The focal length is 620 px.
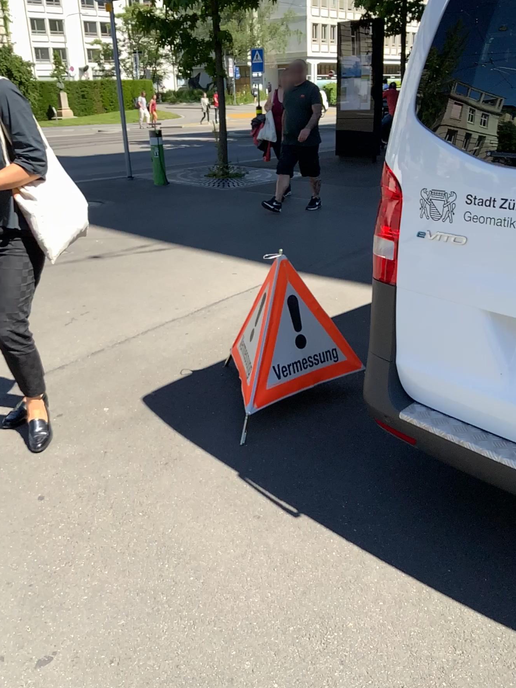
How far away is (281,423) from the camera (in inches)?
107

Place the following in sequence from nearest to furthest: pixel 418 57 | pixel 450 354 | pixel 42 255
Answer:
1. pixel 418 57
2. pixel 450 354
3. pixel 42 255

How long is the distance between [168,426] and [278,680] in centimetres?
134

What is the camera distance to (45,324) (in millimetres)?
3810

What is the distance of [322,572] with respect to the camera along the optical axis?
187 cm

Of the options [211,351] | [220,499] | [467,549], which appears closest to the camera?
[467,549]

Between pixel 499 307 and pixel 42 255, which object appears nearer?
pixel 499 307

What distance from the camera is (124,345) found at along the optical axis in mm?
3498

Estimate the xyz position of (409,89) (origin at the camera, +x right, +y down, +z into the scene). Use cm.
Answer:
(41, -68, 168)

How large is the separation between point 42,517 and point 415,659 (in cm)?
128

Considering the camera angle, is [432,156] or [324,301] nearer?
[432,156]

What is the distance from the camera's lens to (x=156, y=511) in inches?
85.1

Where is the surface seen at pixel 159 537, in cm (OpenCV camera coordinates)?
(-32, 63, 203)

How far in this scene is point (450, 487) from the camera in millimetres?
2257

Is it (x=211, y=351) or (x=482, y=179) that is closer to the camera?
(x=482, y=179)

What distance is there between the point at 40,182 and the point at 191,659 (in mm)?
1651

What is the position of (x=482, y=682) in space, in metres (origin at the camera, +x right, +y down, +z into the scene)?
(0.54, 0.82, 1.51)

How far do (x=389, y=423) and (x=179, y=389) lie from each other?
47.0 inches

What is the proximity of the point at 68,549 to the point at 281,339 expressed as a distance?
1274 millimetres

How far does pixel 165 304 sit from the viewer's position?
13.1 feet

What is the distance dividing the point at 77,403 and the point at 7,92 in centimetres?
137

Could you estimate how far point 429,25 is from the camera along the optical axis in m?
1.67

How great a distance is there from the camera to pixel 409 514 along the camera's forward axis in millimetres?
2118
